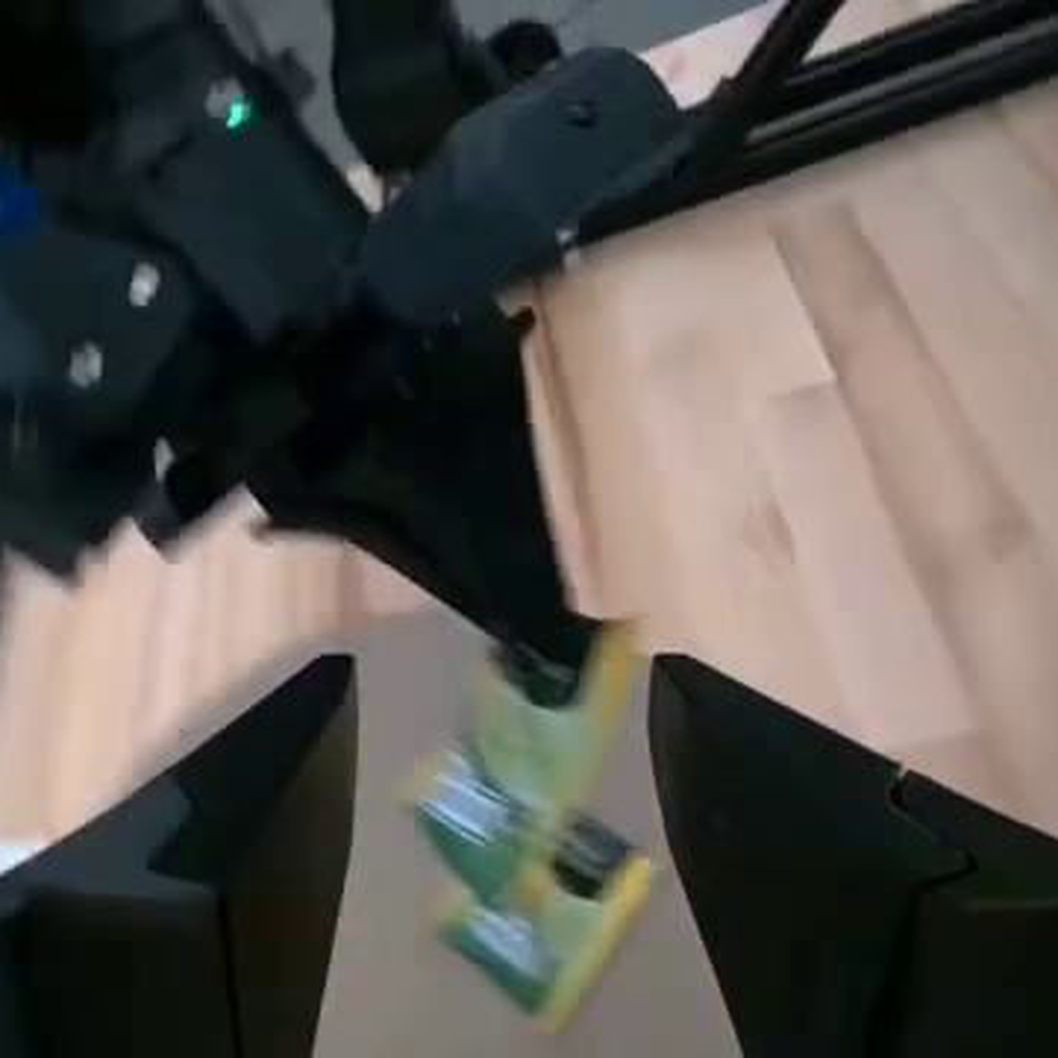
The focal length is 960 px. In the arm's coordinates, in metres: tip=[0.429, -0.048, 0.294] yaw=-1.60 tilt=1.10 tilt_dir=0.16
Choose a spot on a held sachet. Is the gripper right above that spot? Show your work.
Held sachet: pixel (559, 724)
Going straight down, the gripper lands: below the picture
Offset right in the picture ≈ -0.014 m
Offset up in the picture ≈ 0.052 m
Picture right, in the arm's axes = (cos(yaw), sin(yaw)) = (cos(-1.60), sin(-1.60)) = (-0.029, -1.000)
Picture up, in the arm's axes = (-sin(yaw), cos(yaw)) = (1.000, -0.029)
Move = offset right * picture right + offset up * picture up = -0.014 * (-0.029, -1.000) + 0.052 * (1.000, -0.029) = (0.052, 0.012) m
Target = tip + move = (0.429, -0.048) + (0.052, 0.012) = (0.481, -0.036) m
Length of the move = sqrt(0.052^2 + 0.012^2) = 0.053 m
Lined up (within 0.02 m)? 0.053 >= 0.02, so no
